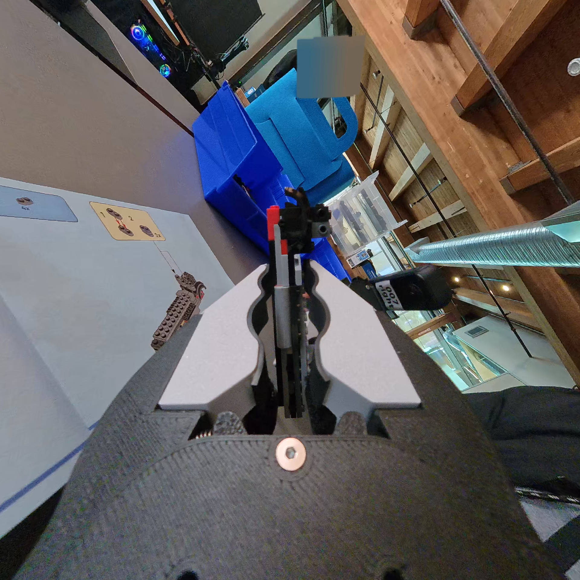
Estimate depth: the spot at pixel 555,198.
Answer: In this image, the depth of the spot at pixel 555,198 is roughly 3.02 m.
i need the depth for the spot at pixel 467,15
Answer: The distance from the camera to the spot at pixel 467,15 is 2.73 m.
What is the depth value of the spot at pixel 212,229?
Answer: Seen from the camera, the spot at pixel 212,229 lies at a depth of 0.31 m.
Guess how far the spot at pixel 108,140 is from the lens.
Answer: The camera is separated from the spot at pixel 108,140 by 0.21 m.
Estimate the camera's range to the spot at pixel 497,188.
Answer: The camera sees the spot at pixel 497,188 at a depth of 3.27 m.
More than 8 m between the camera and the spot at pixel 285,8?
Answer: No.
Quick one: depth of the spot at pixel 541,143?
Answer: The spot at pixel 541,143 appears at a camera distance of 2.77 m.
